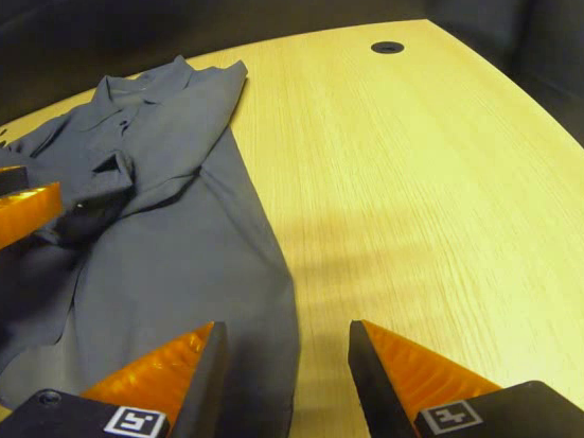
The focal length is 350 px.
Distance from camera: which is greater, the point at [391, 373] or the point at [70, 25]? Format: JSON
Answer: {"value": "point at [70, 25]"}
How far off is the point at [290, 177] from whoever took this picture (centimeters)? No need to be exact. Format: JSON
Answer: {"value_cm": 31}
What's the camera depth reading for the point at [416, 91] (centimeters)? No need to be exact. Format: JSON
Answer: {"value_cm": 37}
Estimate how far from the lens the point at [329, 212] is. (in centimeters) No need to be exact. Format: JSON
Answer: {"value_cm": 28}
What is the depth value of the point at [98, 274] (centimeters)? No need to be exact. Format: JSON
Answer: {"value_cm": 27}
How far is the point at [416, 91] from the point at [329, 212] (centimeters)? No need to be exact. Format: JSON
Answer: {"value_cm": 23}
Any idea how far the point at [391, 373] is from the point at [348, 102] (centimeters)? No need to be exact. Format: JSON
Answer: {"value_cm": 35}
